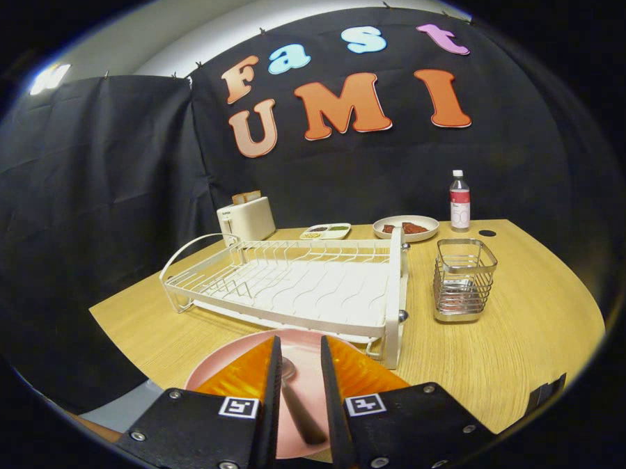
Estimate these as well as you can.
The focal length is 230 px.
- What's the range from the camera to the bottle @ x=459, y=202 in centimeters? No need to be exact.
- I'd estimate 53 centimetres.
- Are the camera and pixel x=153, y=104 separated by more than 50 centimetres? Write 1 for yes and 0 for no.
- 1
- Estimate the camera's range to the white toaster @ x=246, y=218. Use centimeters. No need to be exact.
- Depth: 71 centimetres.
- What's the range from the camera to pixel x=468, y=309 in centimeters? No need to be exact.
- The depth is 22 centimetres.
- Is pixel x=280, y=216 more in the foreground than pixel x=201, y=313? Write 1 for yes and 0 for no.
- 0
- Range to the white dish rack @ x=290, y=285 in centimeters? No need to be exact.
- The camera is 42 centimetres from the white dish rack @ x=290, y=285.
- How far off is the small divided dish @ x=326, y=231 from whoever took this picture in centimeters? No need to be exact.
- Its depth is about 73 centimetres.
